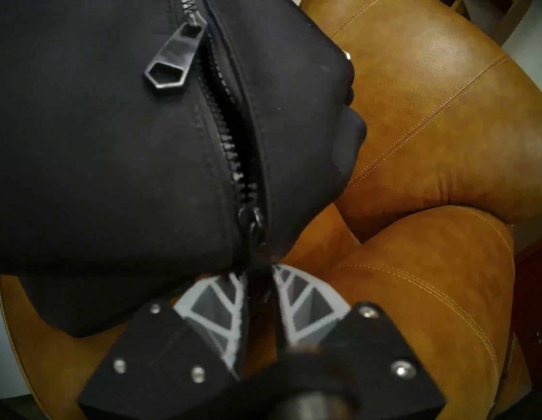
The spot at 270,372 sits 6 cm from the camera.
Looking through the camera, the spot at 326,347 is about 6 cm away.
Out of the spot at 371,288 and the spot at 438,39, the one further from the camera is the spot at 438,39.
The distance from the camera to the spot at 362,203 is 48 cm.
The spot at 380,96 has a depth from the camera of 44 cm.
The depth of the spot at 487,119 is 36 cm.
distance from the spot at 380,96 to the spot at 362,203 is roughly 22 cm
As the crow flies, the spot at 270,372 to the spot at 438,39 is 60 cm.
